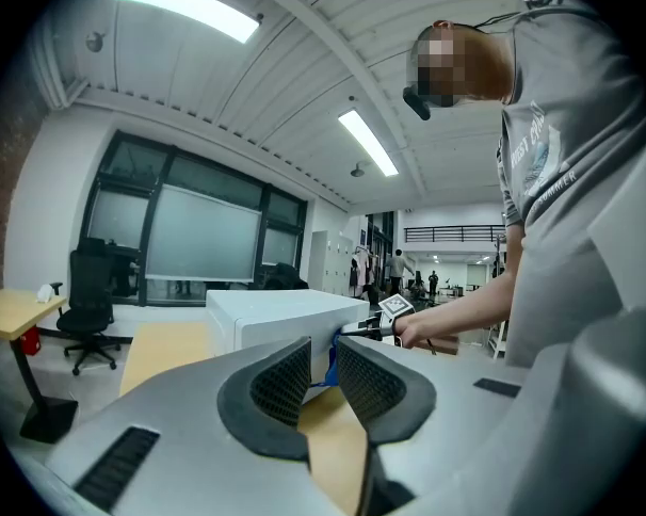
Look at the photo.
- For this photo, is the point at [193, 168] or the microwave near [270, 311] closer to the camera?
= microwave near [270, 311]
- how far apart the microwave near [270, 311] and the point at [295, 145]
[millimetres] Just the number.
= 2639
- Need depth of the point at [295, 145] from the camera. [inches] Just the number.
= 85.8
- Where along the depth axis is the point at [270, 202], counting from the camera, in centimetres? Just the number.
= 303.1
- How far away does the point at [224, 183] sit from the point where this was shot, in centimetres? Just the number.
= 237.1
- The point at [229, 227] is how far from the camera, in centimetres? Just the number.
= 244.1
